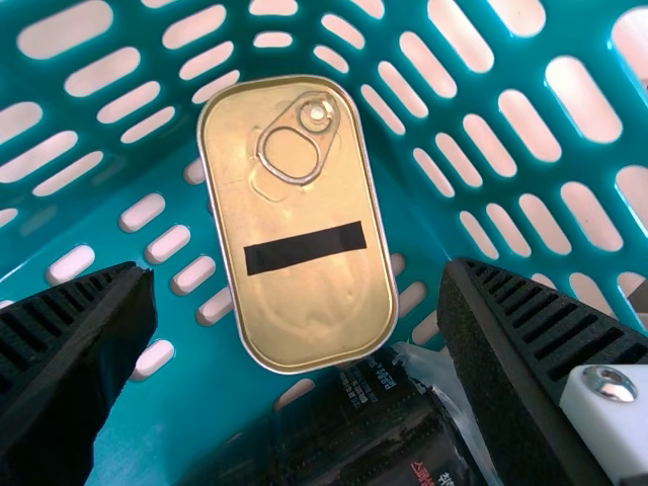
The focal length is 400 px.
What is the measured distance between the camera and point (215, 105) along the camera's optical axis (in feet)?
0.440

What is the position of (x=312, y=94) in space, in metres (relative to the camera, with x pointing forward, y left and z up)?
(0.140, 0.004, 0.050)

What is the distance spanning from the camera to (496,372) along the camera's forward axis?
3.08 inches

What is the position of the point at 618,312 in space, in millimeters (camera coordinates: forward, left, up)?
(134, -101, -26)

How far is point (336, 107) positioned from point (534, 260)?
0.316ft

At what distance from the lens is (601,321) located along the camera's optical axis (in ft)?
0.267

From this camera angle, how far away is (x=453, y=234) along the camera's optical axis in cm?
18.4

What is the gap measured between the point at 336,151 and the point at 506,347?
0.088 m

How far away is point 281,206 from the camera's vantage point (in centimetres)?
13.8

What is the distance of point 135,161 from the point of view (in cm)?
16.2

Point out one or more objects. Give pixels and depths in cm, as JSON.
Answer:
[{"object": "gold tin", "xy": [304, 201], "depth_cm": 14.0}]

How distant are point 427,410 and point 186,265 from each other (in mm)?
116

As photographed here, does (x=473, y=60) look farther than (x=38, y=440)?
Yes

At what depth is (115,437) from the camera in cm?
17.1

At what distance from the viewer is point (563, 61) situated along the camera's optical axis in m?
0.097

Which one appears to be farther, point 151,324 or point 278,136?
point 278,136

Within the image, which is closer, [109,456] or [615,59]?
[615,59]

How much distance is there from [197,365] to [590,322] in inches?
6.04
